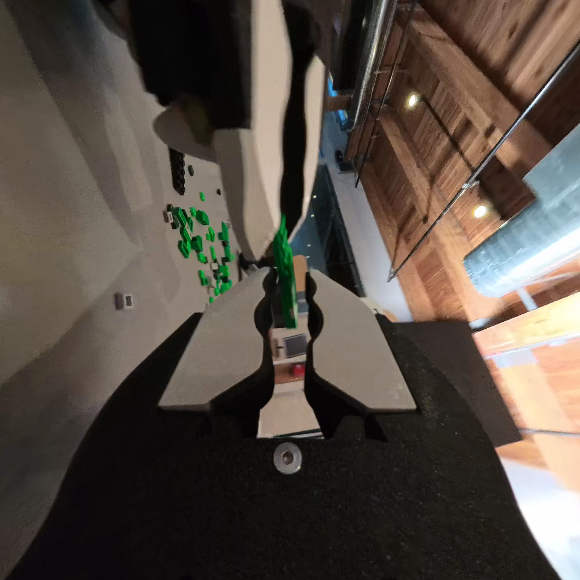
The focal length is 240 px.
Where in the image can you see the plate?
(284, 266)

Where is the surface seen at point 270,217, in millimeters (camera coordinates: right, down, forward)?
(-8, -31, 103)

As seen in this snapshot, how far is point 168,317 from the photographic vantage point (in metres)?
0.17

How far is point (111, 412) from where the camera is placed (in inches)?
2.39

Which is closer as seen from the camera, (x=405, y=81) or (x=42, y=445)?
(x=42, y=445)

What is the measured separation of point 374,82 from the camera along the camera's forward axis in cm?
420.2

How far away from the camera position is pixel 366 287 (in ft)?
14.62

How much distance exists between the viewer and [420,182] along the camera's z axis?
3.75m

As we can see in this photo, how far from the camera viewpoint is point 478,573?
1.45 inches

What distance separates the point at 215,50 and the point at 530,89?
147.89 inches

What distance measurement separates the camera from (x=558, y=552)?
1.94m

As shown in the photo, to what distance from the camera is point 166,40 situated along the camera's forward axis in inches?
2.86

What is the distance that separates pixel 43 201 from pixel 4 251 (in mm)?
24

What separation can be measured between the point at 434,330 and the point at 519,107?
333.1 centimetres

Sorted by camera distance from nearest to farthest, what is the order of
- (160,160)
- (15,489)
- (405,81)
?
(15,489) < (160,160) < (405,81)

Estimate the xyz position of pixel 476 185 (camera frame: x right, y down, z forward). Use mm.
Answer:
(2333, -1305, 3044)

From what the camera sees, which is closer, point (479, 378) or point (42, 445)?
point (42, 445)

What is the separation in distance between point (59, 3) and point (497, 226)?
3756 mm
